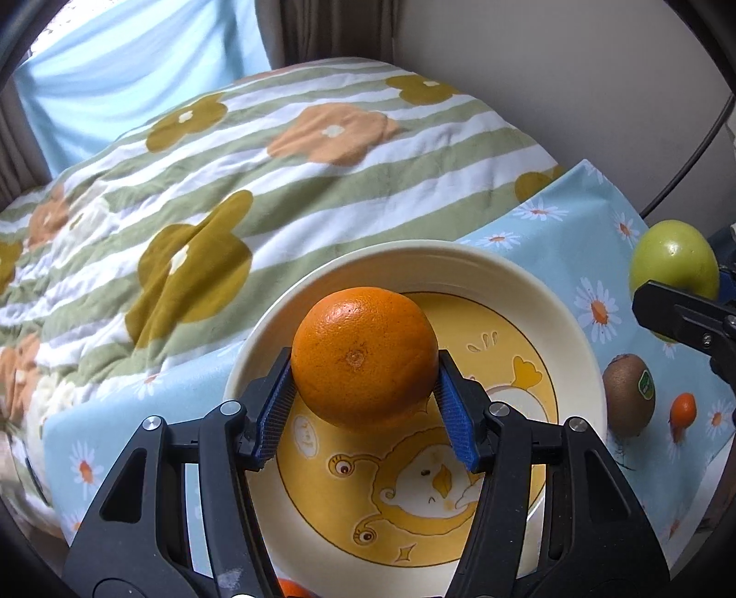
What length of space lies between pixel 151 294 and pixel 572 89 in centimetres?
107.3

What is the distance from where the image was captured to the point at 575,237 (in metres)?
0.213

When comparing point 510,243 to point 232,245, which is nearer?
point 510,243

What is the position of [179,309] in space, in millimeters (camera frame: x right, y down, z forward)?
(-269, 41, 342)

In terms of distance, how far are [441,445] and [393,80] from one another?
955mm

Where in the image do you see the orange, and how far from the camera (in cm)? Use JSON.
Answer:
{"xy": [364, 357], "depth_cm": 8.8}

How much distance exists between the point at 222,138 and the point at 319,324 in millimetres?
666

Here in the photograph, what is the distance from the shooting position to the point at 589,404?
0.113 m

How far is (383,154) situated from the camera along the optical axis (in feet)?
1.724

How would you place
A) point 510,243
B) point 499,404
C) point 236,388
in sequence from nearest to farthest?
1. point 499,404
2. point 236,388
3. point 510,243

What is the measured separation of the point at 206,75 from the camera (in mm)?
823

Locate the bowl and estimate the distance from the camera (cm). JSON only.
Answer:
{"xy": [258, 368], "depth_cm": 12.2}

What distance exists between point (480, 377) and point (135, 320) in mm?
485

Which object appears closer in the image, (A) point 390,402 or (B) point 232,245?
(A) point 390,402

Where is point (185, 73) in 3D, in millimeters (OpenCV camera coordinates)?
(-752, -860, 751)

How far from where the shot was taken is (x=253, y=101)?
2.058ft

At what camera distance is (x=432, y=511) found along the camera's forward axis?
10.8cm

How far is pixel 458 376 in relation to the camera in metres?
0.094

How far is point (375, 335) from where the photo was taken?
9.2 centimetres
